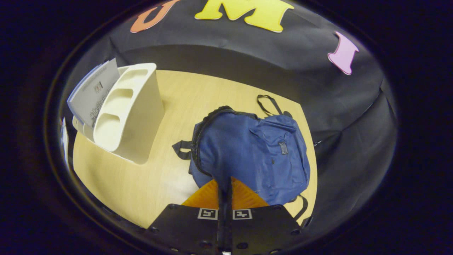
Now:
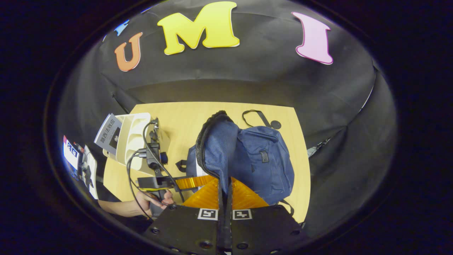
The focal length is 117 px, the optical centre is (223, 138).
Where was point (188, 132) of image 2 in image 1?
[191, 105]
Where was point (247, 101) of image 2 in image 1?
[261, 86]
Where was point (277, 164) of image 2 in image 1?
[296, 156]
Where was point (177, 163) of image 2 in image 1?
[174, 146]
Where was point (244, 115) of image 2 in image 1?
[259, 99]
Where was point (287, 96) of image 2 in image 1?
[298, 91]
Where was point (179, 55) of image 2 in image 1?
[211, 22]
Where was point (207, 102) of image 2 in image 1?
[217, 78]
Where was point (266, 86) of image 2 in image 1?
[287, 75]
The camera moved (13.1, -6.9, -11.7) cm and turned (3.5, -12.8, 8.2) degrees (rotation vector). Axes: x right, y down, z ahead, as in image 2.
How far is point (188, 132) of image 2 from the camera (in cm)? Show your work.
Same point in image 1: (191, 105)
Lens distortion: too large to triangulate
Depth ≈ 55.1 cm
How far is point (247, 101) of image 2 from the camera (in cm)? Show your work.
Same point in image 1: (261, 86)
Lens distortion: too large to triangulate
Depth ≈ 61.2 cm
